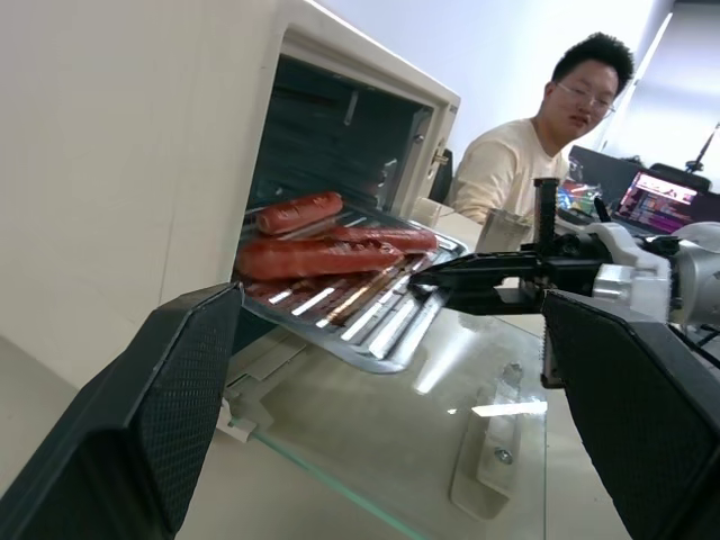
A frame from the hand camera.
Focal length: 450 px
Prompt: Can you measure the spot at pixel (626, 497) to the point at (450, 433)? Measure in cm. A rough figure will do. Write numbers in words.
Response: twenty-one centimetres

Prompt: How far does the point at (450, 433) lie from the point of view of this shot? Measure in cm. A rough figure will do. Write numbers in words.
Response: twenty-seven centimetres

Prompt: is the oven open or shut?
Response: it's open

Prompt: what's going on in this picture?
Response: a robot gripper is holding the edge of a metal tray of sausages at the opening of a white oven, while a person in glasses sits in the background.

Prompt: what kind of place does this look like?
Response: it looks like an indoor workspace with a desk and a laptop.

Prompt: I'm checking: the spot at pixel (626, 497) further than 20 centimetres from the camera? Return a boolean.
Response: false

